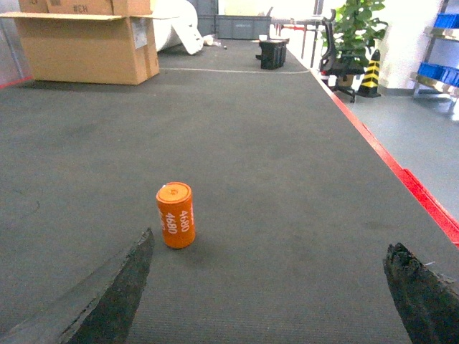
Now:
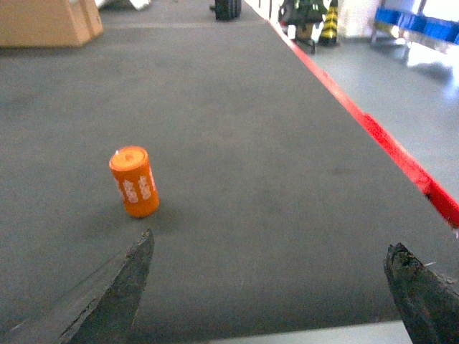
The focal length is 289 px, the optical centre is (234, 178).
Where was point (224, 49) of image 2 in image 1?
[267, 96]
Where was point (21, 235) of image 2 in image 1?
[69, 252]
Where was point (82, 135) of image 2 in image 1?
[132, 164]
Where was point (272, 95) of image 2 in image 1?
[310, 143]
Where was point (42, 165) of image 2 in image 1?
[94, 189]
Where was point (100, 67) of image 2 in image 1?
[153, 104]
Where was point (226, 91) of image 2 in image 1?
[266, 135]
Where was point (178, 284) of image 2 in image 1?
[205, 320]
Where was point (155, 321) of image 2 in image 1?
out of view
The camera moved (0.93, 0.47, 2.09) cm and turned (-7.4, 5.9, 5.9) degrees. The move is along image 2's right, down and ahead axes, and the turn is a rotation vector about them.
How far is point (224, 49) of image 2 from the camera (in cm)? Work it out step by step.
Match in image 1: (267, 96)
Lens distortion: small
With the camera's turn undone = (267, 96) rotated by (7.4, -5.9, -5.9) degrees = (227, 53)
Disparity in y = 53 - 49 = 4 px, too small to triangulate
Estimated depth ≈ 100.6 cm
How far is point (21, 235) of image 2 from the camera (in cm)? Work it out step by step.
Match in image 1: (69, 252)
Lens distortion: small
With the camera's turn undone = (69, 252) rotated by (7.4, -5.9, -5.9) degrees = (40, 235)
Disparity in x = 40 - 21 = 19 px
Pixels from centre = 40 - 234 = -194 px
Depth = (focal length × move right - pixels from centre × move ahead) / disparity = (289 × 0.93 - (-194) × 2.09) / 19 = (268.77 - (-405.46)) / 19 = 674.23 / 19 = 35.5 cm
